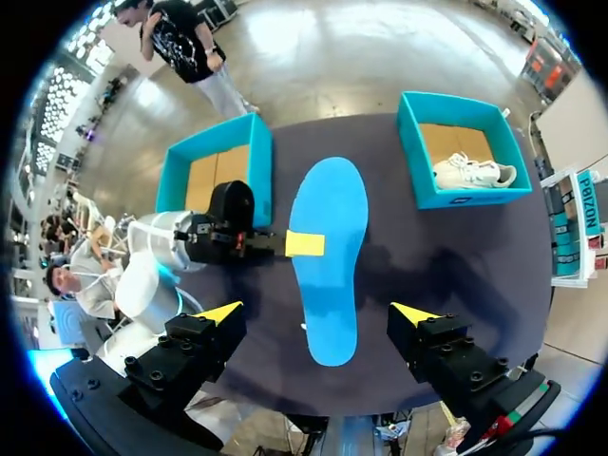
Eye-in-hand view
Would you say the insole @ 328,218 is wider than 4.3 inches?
No.
